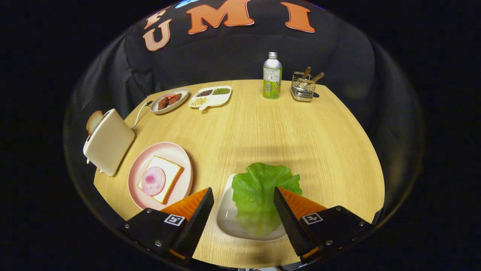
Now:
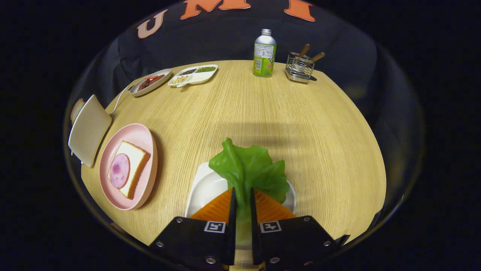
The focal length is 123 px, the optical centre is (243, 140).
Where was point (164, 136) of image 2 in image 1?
[194, 153]
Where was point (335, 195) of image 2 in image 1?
[332, 196]
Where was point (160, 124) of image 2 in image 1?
[189, 143]
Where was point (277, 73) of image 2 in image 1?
[284, 93]
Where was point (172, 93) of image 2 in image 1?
[194, 114]
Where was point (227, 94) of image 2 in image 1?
[243, 117]
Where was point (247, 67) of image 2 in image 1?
[257, 88]
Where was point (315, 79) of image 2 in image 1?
[317, 95]
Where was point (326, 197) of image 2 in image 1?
[324, 198]
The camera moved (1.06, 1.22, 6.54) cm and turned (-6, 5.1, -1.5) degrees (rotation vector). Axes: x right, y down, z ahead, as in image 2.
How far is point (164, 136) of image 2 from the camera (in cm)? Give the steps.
Match in image 1: (194, 153)
Lens distortion: too large to triangulate
Depth ≈ 20.0 cm
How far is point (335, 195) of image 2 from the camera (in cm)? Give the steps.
Match in image 1: (332, 196)
Lens distortion: too large to triangulate
Depth ≈ 13.6 cm
